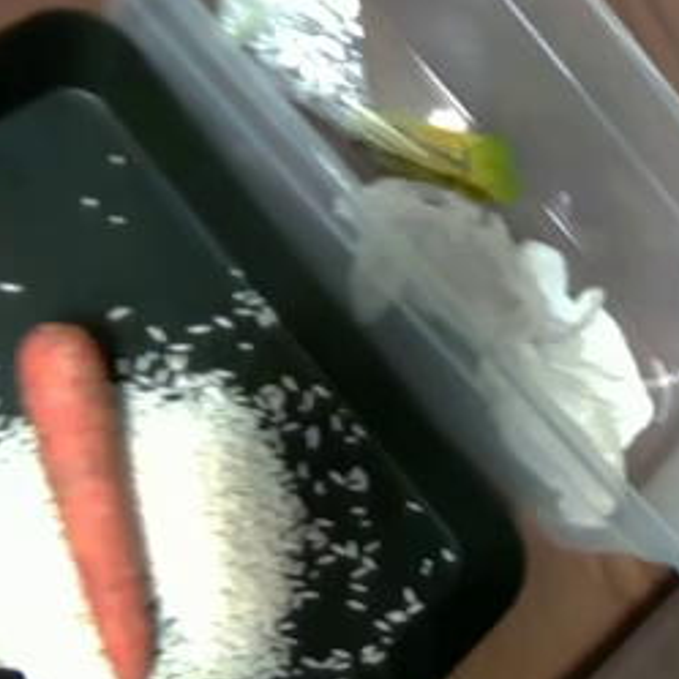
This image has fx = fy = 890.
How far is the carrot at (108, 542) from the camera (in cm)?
30.6
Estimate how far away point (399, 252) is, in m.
0.28
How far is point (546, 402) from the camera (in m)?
0.30
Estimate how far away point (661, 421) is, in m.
0.43
